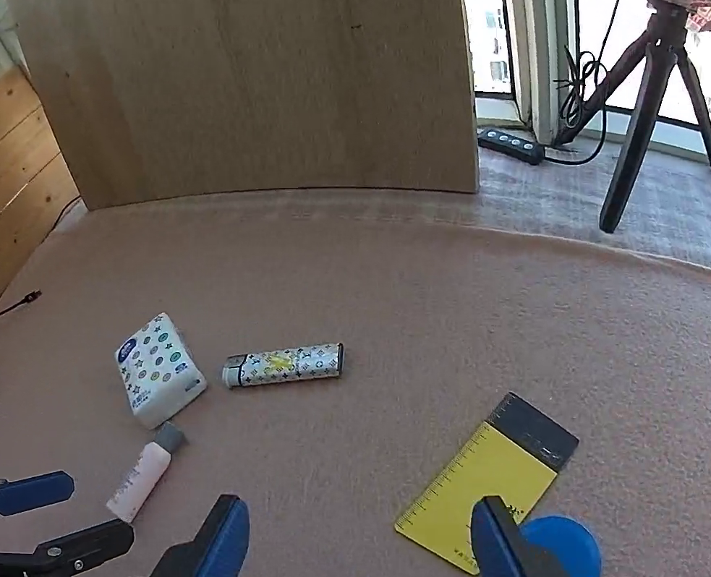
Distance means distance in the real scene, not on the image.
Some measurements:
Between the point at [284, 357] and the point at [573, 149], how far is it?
Around 33.4cm.
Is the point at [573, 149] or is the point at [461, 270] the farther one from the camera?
The point at [573, 149].
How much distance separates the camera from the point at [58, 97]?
Around 45.3cm.
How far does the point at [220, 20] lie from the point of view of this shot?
Around 34.2cm.
